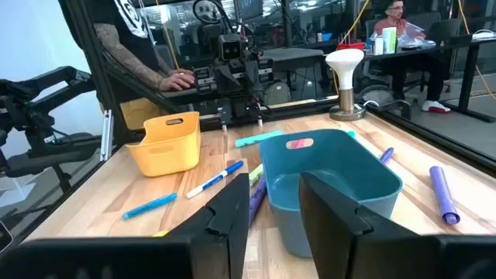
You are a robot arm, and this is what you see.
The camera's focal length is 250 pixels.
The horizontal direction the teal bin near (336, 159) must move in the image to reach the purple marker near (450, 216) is right.
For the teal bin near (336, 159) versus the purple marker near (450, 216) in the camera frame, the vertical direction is up.
